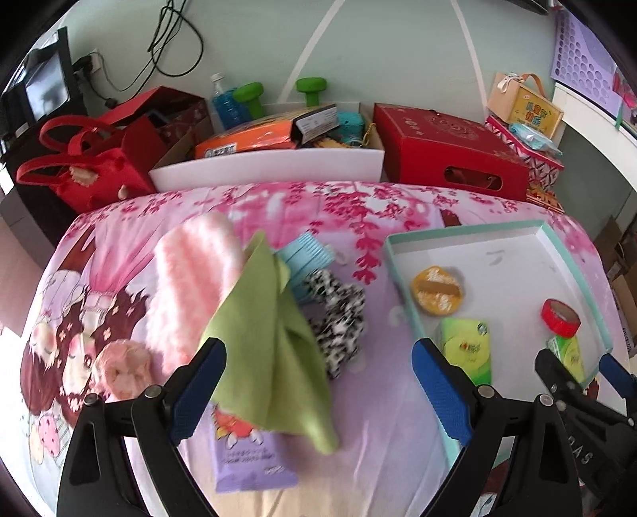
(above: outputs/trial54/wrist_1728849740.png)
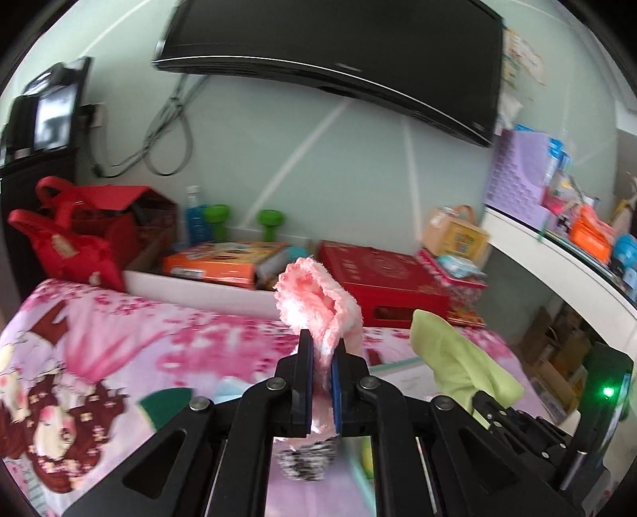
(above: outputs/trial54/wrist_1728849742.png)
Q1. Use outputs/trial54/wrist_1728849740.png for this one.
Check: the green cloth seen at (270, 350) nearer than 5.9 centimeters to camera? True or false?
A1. False

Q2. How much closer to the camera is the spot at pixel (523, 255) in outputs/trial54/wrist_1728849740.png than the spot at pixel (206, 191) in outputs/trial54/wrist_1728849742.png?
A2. 36.5 centimeters

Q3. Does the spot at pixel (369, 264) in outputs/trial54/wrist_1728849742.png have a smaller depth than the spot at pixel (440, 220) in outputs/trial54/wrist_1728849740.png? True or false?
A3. False

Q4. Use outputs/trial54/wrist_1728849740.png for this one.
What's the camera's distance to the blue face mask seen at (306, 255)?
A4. 18.8 centimeters

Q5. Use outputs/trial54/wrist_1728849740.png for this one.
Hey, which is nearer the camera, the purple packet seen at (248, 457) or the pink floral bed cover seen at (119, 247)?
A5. The purple packet

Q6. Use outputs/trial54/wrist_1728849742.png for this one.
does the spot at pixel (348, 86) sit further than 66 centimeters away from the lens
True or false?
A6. False

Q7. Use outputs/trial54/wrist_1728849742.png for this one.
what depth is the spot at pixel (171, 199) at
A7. 59.8 centimeters

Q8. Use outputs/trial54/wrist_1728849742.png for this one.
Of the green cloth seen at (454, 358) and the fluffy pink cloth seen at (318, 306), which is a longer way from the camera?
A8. The green cloth

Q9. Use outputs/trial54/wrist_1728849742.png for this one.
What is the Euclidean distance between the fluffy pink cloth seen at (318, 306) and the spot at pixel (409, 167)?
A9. 68.1 centimeters

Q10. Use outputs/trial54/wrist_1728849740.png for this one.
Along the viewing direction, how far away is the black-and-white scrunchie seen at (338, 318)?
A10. 15.9 centimeters

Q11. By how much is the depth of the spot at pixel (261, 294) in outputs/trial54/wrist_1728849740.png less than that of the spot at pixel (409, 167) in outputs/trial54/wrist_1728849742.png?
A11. 50.2 centimeters

